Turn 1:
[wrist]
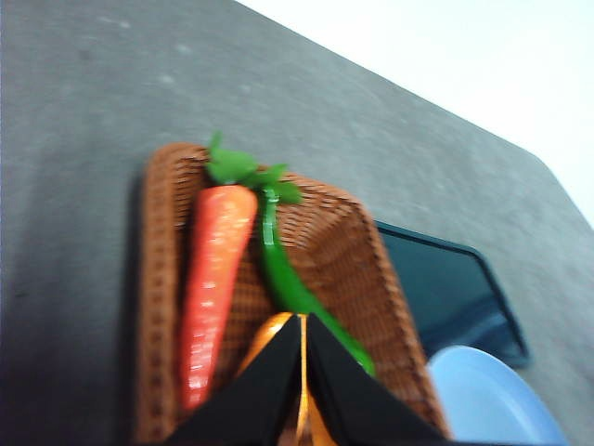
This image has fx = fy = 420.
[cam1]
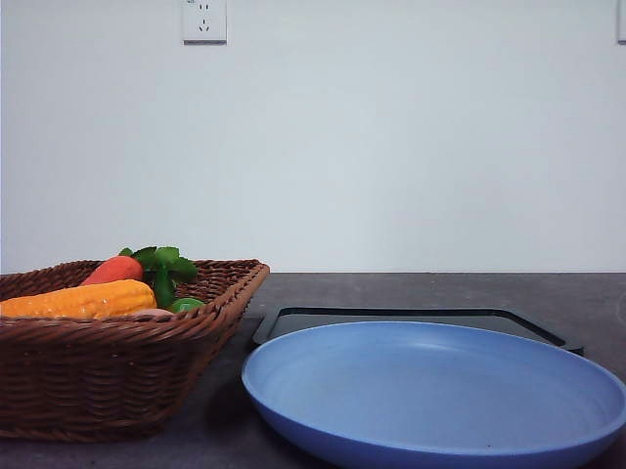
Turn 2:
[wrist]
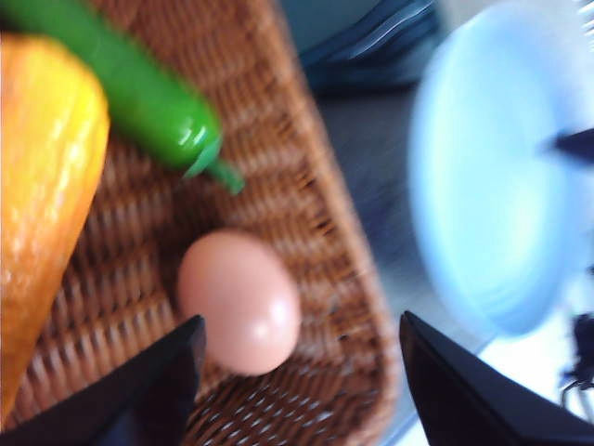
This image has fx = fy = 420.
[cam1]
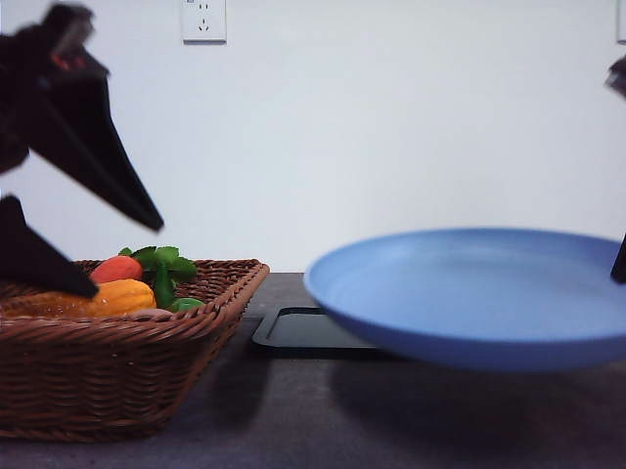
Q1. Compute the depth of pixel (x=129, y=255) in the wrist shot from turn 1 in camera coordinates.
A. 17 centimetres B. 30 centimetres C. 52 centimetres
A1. B. 30 centimetres

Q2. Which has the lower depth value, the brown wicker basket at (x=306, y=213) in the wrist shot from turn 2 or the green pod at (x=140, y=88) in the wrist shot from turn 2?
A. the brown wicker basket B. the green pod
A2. B. the green pod

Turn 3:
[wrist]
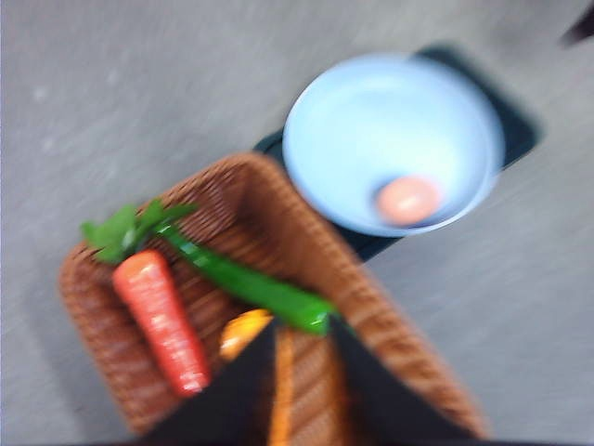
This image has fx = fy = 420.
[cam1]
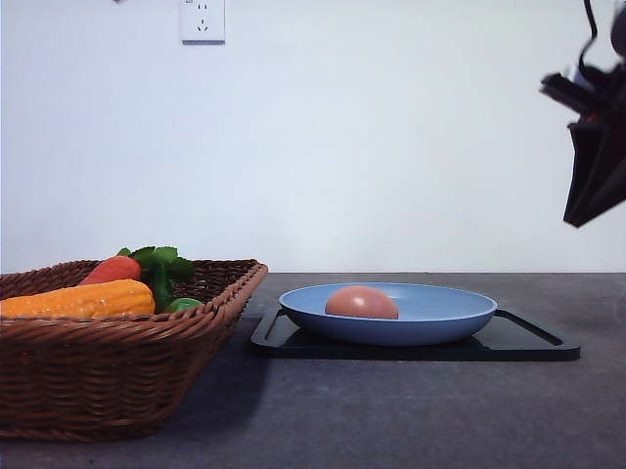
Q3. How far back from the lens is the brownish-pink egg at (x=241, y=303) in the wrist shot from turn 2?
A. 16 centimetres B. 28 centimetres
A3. A. 16 centimetres

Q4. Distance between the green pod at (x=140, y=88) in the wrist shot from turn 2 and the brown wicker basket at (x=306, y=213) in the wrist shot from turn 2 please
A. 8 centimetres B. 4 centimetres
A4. A. 8 centimetres

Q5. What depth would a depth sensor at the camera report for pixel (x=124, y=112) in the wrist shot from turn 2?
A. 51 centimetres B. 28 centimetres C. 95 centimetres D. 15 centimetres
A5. D. 15 centimetres

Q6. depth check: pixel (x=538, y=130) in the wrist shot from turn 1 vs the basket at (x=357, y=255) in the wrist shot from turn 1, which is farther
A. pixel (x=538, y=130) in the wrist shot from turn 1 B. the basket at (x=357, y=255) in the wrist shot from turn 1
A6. A. pixel (x=538, y=130) in the wrist shot from turn 1

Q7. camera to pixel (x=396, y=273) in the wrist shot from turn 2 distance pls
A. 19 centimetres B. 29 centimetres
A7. B. 29 centimetres

